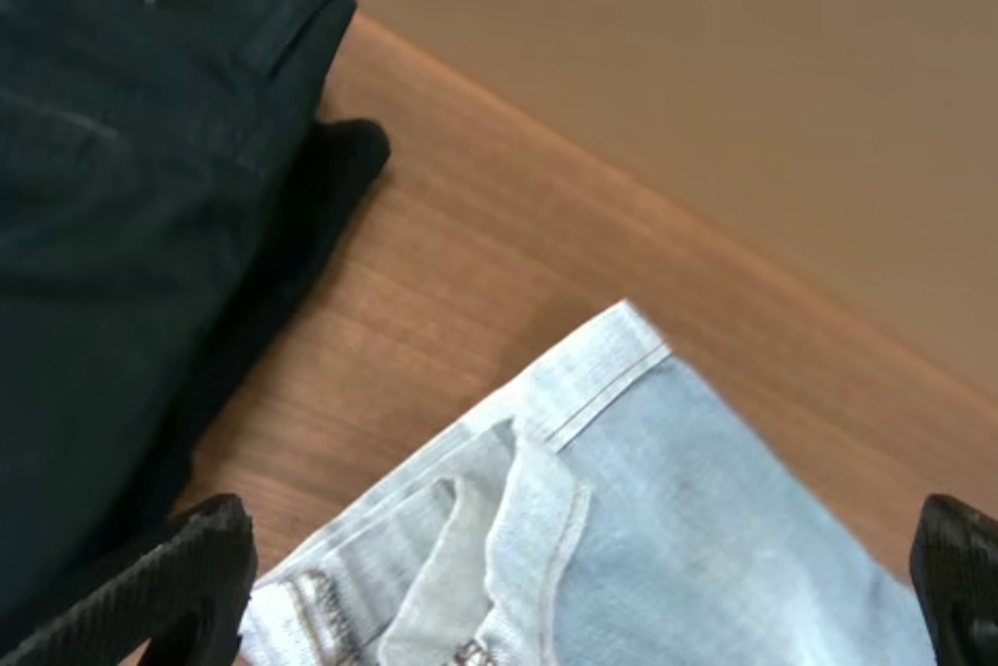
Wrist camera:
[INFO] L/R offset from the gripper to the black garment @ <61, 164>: left 0.15 metres
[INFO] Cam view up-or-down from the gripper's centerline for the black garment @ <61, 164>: up
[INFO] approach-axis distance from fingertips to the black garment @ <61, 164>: 0.12 metres
